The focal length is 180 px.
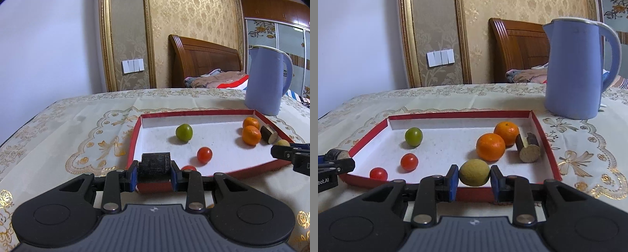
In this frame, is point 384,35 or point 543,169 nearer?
point 543,169

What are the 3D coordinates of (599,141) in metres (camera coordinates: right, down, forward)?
(0.233, 0.029, 0.262)

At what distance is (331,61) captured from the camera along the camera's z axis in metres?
0.712

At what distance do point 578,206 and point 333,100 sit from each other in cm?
114.5

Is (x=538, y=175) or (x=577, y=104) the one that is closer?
(x=538, y=175)

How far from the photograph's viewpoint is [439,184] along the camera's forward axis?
0.329 ft

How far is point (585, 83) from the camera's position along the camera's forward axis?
322 mm

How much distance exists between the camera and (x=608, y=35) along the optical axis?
0.921ft

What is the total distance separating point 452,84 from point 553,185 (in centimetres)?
109.0

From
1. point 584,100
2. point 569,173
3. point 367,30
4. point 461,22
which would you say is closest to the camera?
point 569,173

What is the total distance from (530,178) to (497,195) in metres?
0.139

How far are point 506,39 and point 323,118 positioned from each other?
1.214 meters

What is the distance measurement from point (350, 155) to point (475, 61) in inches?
42.69

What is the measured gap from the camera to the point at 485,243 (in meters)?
0.046

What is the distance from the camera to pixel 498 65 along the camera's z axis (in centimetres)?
122.6

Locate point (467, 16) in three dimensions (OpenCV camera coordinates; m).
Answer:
(-0.041, -0.753, 1.034)

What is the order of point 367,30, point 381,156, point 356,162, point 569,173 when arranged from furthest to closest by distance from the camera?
point 367,30 > point 381,156 > point 356,162 > point 569,173

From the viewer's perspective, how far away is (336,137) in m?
0.377

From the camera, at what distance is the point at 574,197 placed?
0.068 meters

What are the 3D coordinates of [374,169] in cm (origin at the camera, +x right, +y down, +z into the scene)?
(-14.3, 6.3, 22.1)

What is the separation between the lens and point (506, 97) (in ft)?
1.682

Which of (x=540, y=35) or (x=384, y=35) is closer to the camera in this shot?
(x=384, y=35)

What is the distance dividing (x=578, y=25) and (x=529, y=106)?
241mm
